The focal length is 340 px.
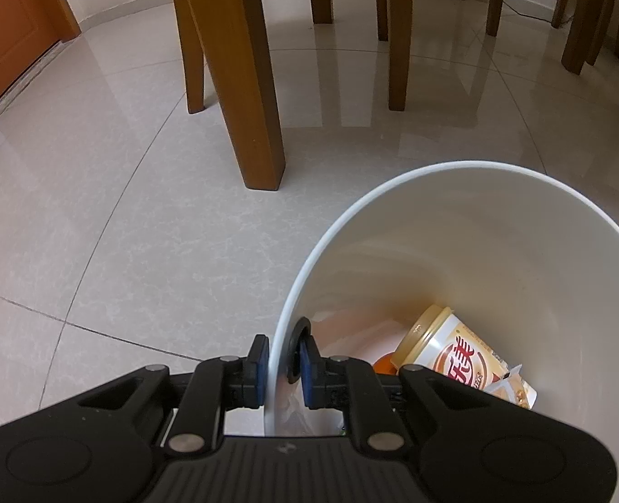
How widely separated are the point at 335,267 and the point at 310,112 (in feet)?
1.646

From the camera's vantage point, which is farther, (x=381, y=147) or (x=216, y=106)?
(x=216, y=106)

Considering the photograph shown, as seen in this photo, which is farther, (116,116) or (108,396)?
(116,116)

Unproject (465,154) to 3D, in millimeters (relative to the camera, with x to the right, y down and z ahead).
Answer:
(271, -167, 527)

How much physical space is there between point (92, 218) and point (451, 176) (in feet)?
1.856

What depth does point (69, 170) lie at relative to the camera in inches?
22.85

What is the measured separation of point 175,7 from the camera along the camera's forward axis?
420mm

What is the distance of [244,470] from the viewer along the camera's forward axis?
0.052 m

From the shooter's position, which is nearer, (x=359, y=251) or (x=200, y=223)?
(x=359, y=251)

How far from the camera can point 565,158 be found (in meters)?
0.523

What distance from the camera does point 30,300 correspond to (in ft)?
1.411

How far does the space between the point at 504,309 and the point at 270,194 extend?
1.181ft

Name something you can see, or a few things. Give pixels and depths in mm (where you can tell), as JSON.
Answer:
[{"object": "crumpled wrapper", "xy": [511, 385], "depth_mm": 212}, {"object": "white bin", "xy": [495, 248]}, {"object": "milk tea cup", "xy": [450, 358], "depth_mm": 250}]

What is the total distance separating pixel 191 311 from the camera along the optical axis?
412mm

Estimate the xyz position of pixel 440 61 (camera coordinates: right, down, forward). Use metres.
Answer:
(0.324, -0.461, 0.691)

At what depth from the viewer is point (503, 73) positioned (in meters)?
0.675

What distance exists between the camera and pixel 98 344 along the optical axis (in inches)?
15.44

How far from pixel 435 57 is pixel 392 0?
37.0 cm
